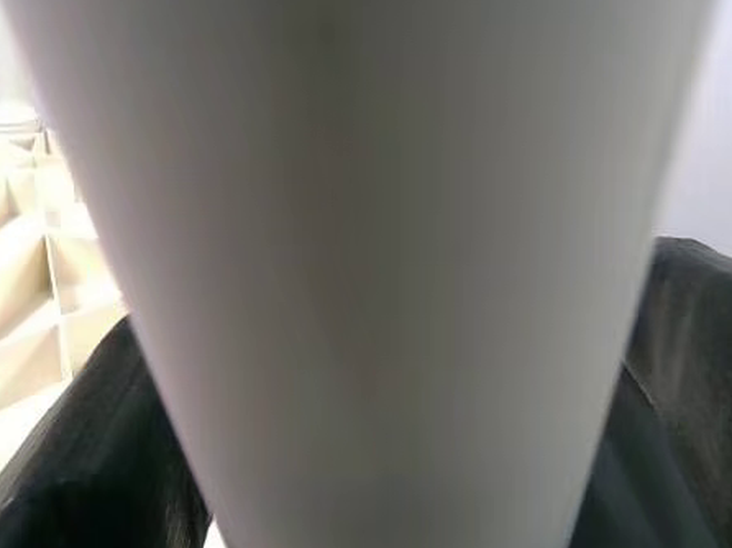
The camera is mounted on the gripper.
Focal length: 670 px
Q: Depth reading at pixel column 35, row 123? Reply in plain English.
A: It's 51.0cm away.
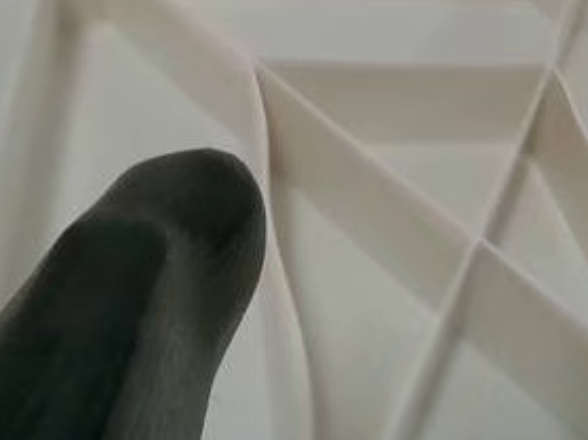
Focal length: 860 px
Q: Depth reading at pixel column 112, row 266? Reply in plain English.
A: It's 7.3cm away.
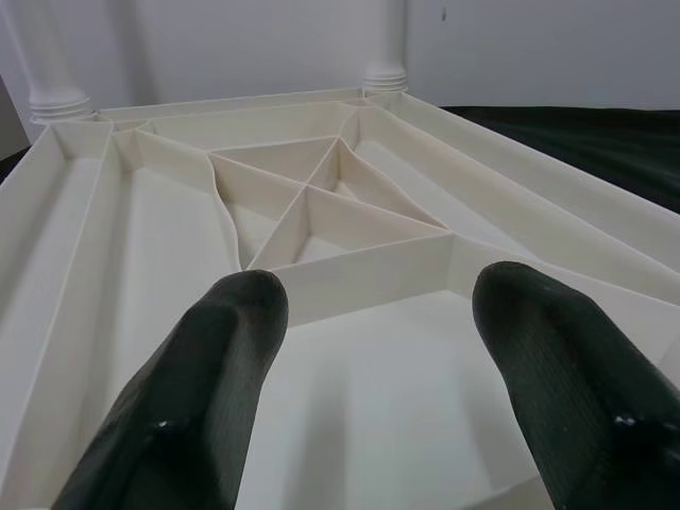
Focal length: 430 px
Q: Depth reading at pixel column 87, row 363? Reply in plain English.
A: It's 17.5cm away.
